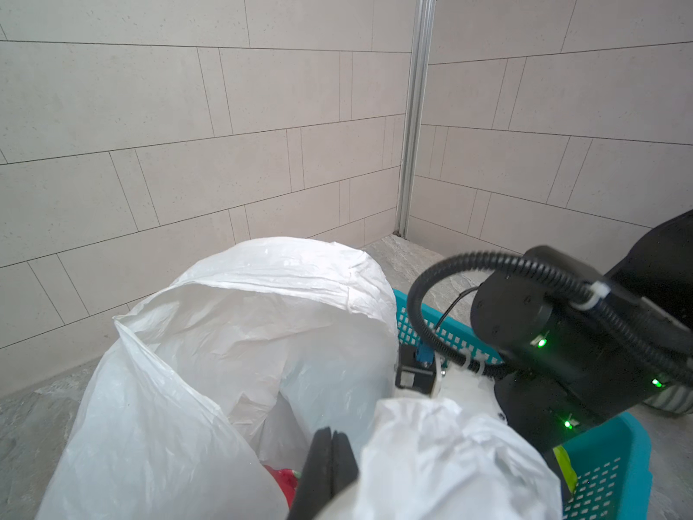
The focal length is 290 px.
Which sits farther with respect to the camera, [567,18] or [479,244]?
[479,244]

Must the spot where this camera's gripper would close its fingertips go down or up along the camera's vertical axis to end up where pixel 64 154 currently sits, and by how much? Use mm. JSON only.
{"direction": "up", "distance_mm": 205}

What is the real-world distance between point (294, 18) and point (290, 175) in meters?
0.276

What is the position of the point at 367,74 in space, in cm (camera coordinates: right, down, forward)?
(4.7, -42.1, 73.5)

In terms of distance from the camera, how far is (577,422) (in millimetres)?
190

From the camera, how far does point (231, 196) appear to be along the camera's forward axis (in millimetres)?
611

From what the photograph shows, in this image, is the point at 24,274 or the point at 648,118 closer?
the point at 24,274

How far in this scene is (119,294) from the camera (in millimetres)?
527

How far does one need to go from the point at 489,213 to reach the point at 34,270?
38.10 inches

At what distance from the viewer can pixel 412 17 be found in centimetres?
76.7

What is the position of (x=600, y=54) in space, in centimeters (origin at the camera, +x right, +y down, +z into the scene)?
(45.0, -34.0, 57.0)

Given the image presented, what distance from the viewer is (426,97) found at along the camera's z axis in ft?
2.752

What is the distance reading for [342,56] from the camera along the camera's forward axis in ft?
2.208

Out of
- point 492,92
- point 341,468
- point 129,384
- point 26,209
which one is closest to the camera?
point 341,468

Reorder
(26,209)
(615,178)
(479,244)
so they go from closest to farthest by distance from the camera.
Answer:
1. (26,209)
2. (615,178)
3. (479,244)

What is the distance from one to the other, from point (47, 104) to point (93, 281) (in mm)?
263

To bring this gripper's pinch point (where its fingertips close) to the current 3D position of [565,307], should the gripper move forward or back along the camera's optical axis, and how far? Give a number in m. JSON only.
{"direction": "forward", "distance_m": 0.084}

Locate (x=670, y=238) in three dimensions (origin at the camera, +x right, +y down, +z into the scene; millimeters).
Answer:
(209, -12, 205)

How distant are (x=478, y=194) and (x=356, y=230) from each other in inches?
13.59

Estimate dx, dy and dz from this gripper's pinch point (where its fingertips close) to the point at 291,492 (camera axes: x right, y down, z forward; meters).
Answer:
(-0.045, 0.149, 0.170)

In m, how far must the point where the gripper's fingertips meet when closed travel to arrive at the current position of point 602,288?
0.171

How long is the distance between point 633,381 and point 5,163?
698mm

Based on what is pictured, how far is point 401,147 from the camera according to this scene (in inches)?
35.68

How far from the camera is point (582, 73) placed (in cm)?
59.4

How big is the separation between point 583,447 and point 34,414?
0.762 metres

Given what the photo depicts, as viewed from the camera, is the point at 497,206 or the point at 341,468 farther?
the point at 497,206

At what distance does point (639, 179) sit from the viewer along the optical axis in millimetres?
583
